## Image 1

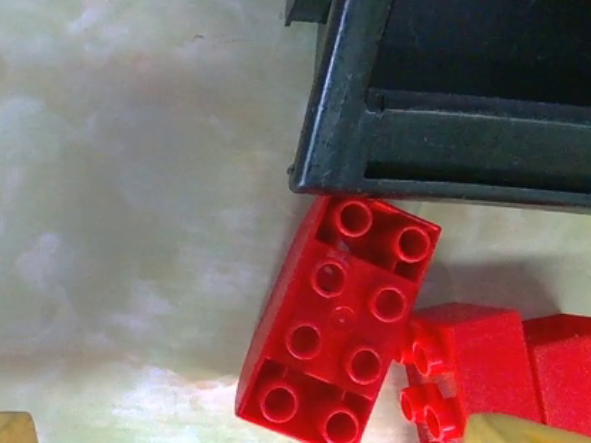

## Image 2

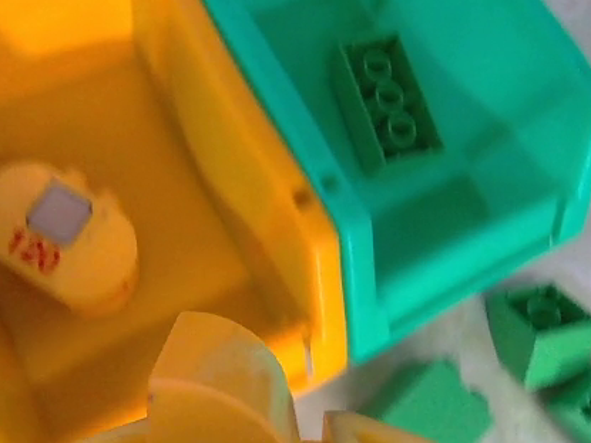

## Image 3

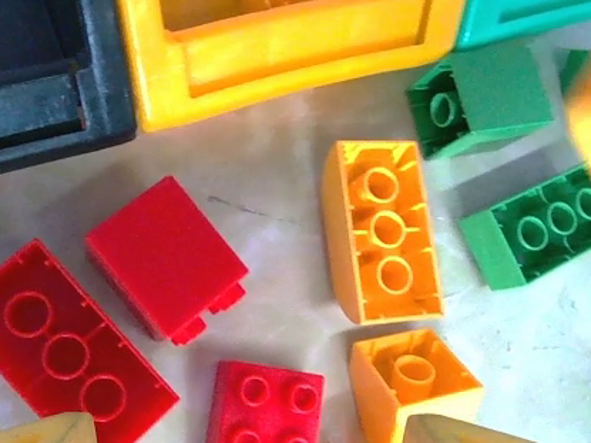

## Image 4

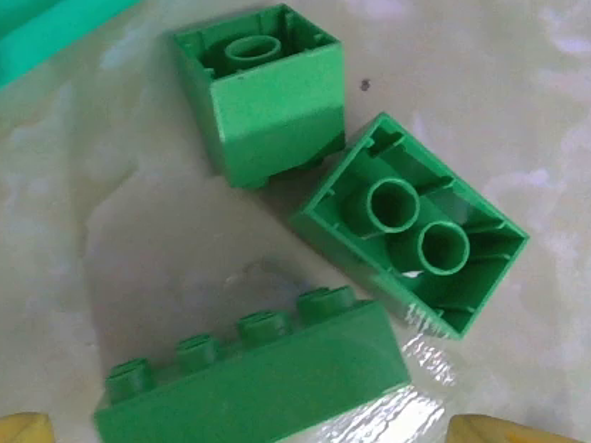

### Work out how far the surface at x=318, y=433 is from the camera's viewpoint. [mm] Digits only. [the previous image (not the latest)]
194

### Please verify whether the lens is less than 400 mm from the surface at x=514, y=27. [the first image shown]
yes

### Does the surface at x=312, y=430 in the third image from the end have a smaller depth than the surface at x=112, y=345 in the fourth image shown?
no

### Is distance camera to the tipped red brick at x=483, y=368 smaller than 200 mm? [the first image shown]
yes

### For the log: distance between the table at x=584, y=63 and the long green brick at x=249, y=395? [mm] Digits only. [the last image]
145

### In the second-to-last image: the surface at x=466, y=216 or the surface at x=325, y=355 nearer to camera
surface at x=325, y=355

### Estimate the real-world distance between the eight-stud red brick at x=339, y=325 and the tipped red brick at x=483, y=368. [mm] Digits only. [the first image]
34

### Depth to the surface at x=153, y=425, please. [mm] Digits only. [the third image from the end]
64

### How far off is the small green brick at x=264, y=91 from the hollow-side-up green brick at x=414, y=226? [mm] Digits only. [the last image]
50

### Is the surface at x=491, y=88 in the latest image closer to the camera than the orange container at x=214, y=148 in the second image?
yes

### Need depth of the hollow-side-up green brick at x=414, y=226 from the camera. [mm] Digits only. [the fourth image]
140

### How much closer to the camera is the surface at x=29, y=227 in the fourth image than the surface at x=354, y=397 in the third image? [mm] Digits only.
68

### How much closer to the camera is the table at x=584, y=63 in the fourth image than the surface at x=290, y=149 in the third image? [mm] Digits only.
37

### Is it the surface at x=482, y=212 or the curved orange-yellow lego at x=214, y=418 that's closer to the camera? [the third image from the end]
curved orange-yellow lego at x=214, y=418

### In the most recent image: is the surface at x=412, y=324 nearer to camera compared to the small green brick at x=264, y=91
no

